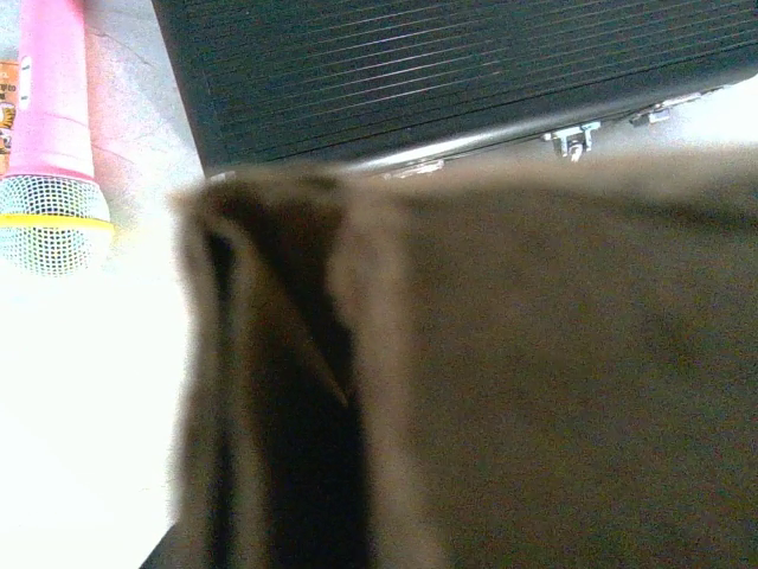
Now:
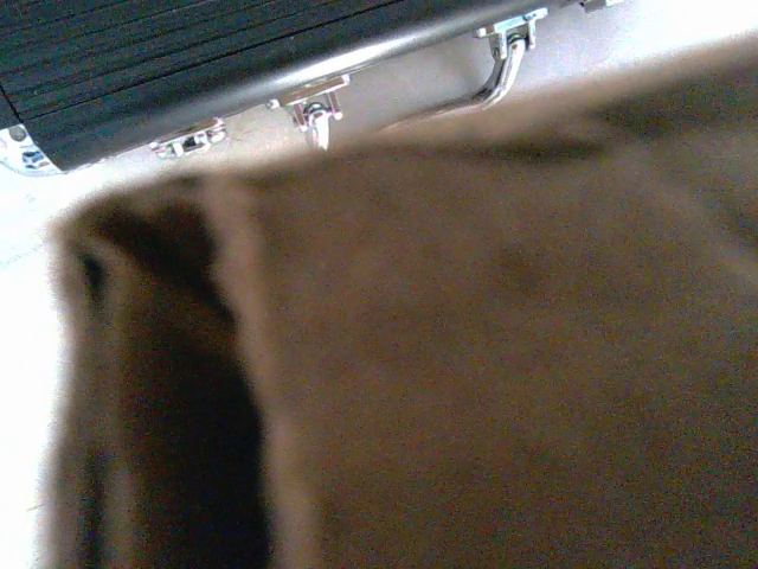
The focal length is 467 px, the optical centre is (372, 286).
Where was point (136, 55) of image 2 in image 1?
[306, 135]
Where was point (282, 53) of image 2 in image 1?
[399, 139]
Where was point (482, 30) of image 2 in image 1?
[548, 135]
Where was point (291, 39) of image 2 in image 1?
[408, 130]
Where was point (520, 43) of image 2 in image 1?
[579, 146]
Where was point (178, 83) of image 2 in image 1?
[328, 154]
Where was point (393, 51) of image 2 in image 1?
[477, 143]
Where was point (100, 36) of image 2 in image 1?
[286, 123]
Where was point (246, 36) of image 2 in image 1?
[377, 127]
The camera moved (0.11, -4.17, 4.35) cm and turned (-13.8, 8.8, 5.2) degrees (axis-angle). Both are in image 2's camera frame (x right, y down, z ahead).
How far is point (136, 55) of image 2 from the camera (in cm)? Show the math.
Match in image 1: (306, 135)
Lens distortion: small
Without the rotation = (306, 135) rotated by (13.8, -8.8, -5.2) degrees = (196, 0)
Shift in x = 196 − 136 = 60 px
Pixels from centre = 196 − 372 = -176 px
Depth = (focal length × move right − pixels from centre × move ahead) / shift = (467 × 0.11 − (-176) × 4.35) / 60 = (51.37 − (-765.6)) / 60 = 816.97 / 60 = 13.6 cm
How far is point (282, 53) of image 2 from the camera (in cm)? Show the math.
Match in image 1: (399, 139)
Lens distortion: small
Without the rotation = (399, 139) rotated by (13.8, -8.8, -5.2) degrees = (305, 2)
Shift in y = 2 − 53 = -51 px
Pixels from centre = 2 − 286 = -284 px
Depth = (focal length × move down − pixels from centre × move ahead) / shift = (467 × (-4.17) − (-284) × 4.35) / (-51) = (-1947.39 − (-1235.4)) / (-51) = -711.99 / (-51) = 14.0 cm
